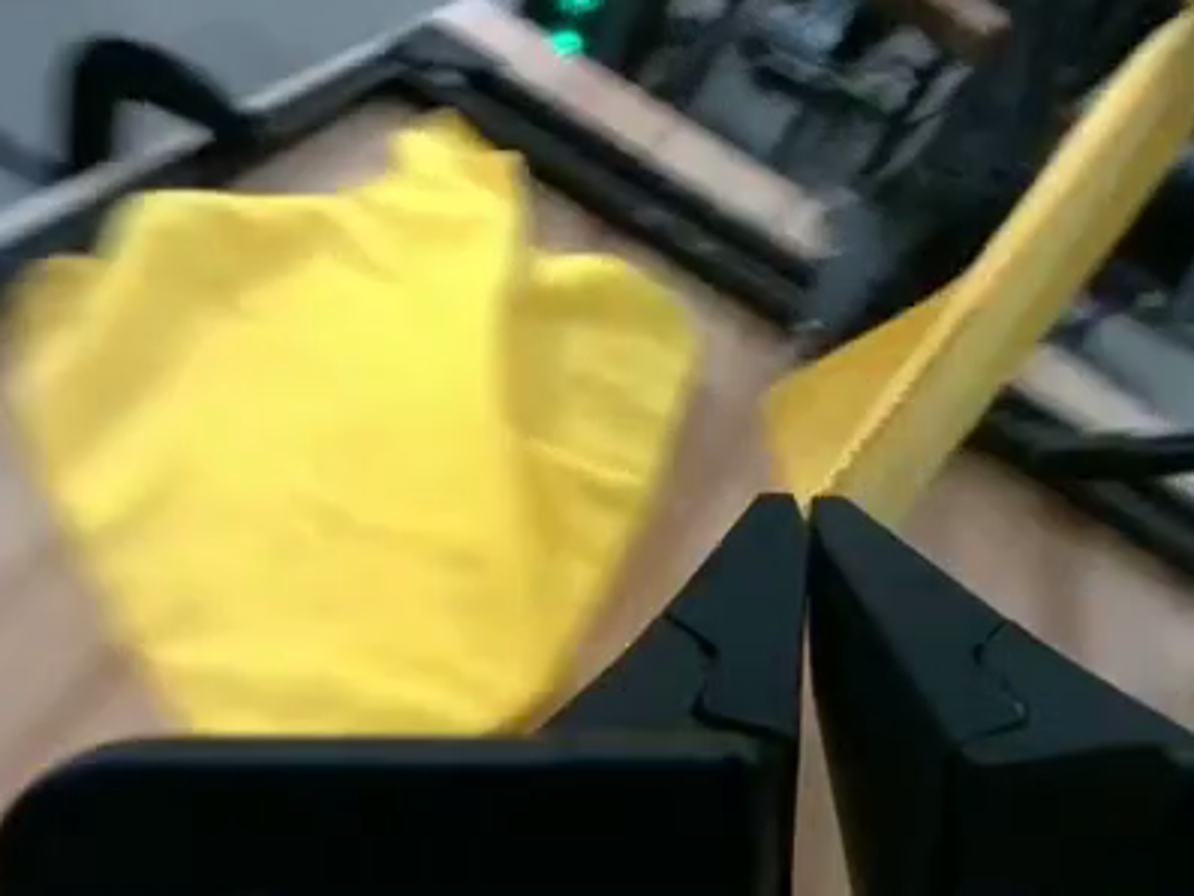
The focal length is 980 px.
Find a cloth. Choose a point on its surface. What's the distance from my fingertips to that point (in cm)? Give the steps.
Where the fingertips would meet: at (819, 547), depth ≈ 11.0 cm
Cloth: at (350, 401), depth ≈ 43.5 cm
Ahead = object depth - fingertip depth = 43.5 - 11.0 = 32.5 cm
Right of the fingertips ≈ -18.0 cm
Down from the fingertips ≈ -0.8 cm
Total distance = sqrt(ahead^2 + right^2 + down^2) = sqrt(32.5^2 + (-18.0)^2 + (-0.8)^2) = 37.2 cm
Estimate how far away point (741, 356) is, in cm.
60.4
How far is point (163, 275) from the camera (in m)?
0.432
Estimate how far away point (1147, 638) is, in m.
0.592
